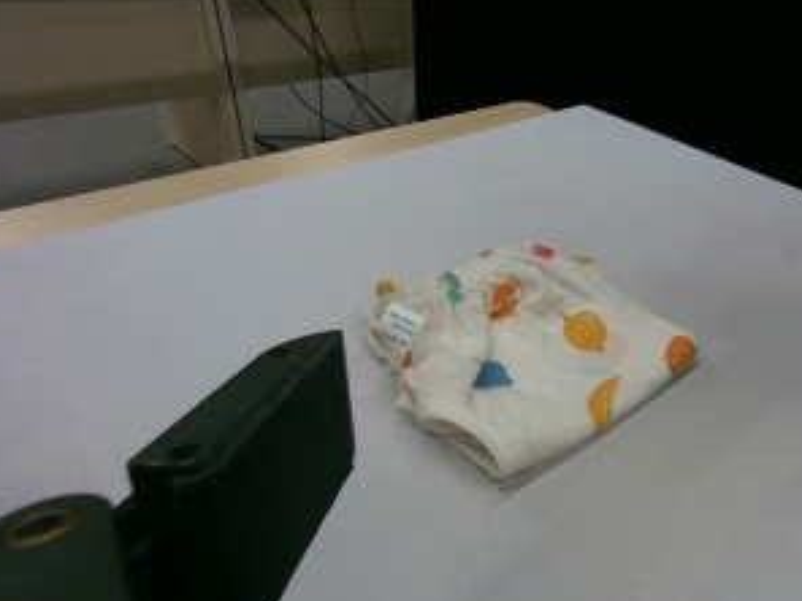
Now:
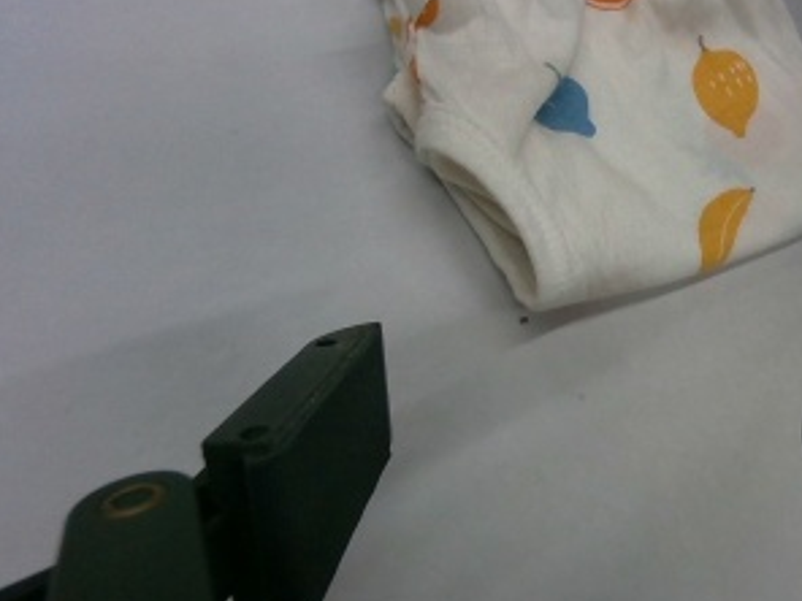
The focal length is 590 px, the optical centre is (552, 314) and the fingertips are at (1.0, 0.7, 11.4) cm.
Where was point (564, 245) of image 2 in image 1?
[504, 438]
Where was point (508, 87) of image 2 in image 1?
[455, 377]
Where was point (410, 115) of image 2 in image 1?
[412, 408]
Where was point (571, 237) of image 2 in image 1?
[507, 433]
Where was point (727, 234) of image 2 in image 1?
[607, 404]
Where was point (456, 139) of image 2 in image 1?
[434, 408]
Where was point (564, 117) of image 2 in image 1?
[492, 380]
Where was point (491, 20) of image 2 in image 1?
[440, 350]
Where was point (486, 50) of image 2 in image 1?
[440, 365]
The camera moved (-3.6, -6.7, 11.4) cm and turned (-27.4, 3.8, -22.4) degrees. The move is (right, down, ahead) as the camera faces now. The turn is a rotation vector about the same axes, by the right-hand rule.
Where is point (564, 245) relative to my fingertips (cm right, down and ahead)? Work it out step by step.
Same point in image 1: (504, 438)
Lens distortion: small
Without the rotation = (504, 438) rotated by (27.4, -3.8, 22.4) degrees = (474, 120)
Shift in y = 120 - 245 = -125 px
Pixels from centre = 120 - 314 = -194 px
Depth = (focal length · move down - pixels from centre · move ahead) / shift = (590 · (-6.7) - (-194) · 11.4) / (-125) = (-3953 - (-2211.6)) / (-125) = -1741.4 / (-125) = 13.9 cm
Right of the camera = (x - centre x) · depth / focal length = (564 - 552) · 13.9 / 590 = 0.3 cm
Down from the camera = (y - centre y) · depth / focal length = (245 - 314) · 13.9 / 590 = -1.6 cm
From the fingertips = (right, down, depth) - fingertips = (0.3, -1.6, 13.9) - (1.0, 0.7, 11.4) = (-0.7, -2.3, 2.5) cm
Between the fingers? no
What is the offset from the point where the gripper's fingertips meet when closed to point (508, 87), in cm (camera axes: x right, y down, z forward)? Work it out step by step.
Same point in image 1: (455, 377)
Lens distortion: small
Without the rotation = (455, 377) rotated by (27.4, -3.8, 22.4) degrees = (445, 34)
Shift in x = 445 - 508 = -63 px
Pixels from centre = 445 - 552 = -107 px
Depth = (focal length · move right - pixels from centre · move ahead) / shift = (590 · (-3.6) - (-107) · 11.4) / (-63) = (-2124 - (-1219.8)) / (-63) = -904.2 / (-63) = 14.4 cm
Right of the camera = (x - centre x) · depth / focal length = (508 - 552) · 14.4 / 590 = -1.1 cm
Down from the camera = (y - centre y) · depth / focal length = (87 - 314) · 14.4 / 590 = -5.5 cm
From the fingertips = (right, down, depth) - fingertips = (-1.1, -5.5, 14.4) - (1.0, 0.7, 11.4) = (-2.1, -6.2, 3.0) cm
Between the fingers? no
